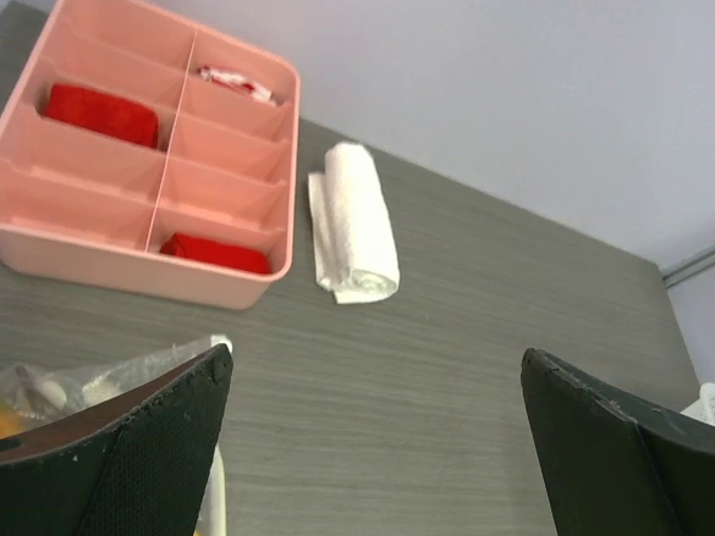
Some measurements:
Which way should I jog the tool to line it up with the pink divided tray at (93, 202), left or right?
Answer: left
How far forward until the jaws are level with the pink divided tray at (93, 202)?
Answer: 0.236m
